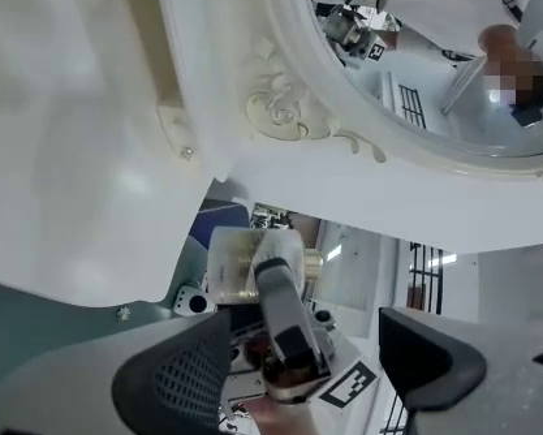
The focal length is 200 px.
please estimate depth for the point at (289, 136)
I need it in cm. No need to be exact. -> 39 cm
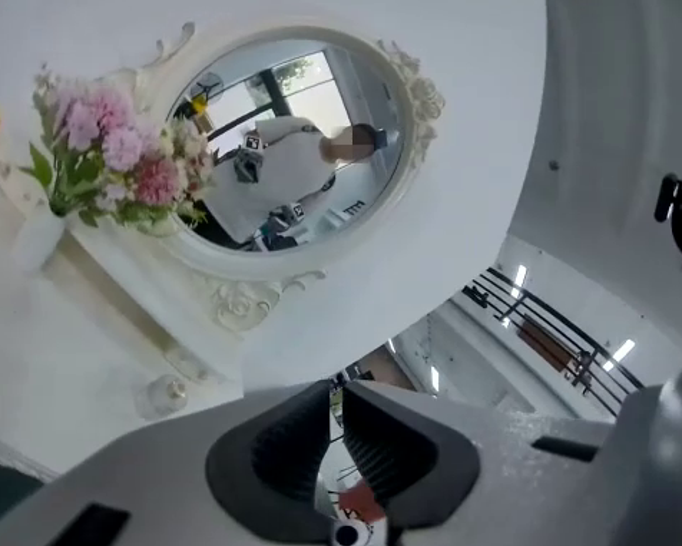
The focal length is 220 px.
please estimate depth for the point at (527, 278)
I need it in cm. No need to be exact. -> 323 cm
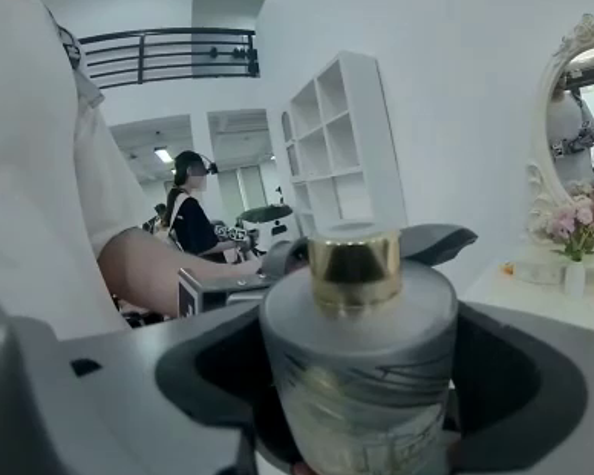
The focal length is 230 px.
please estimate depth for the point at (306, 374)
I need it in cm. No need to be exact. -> 8 cm
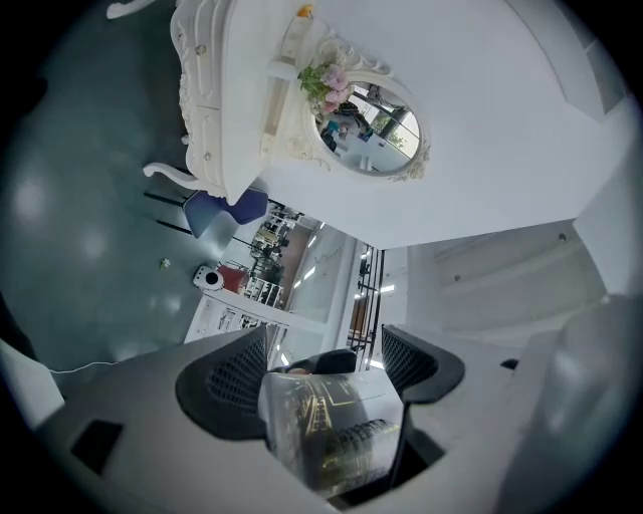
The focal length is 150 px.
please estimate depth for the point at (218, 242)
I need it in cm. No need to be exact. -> 217 cm
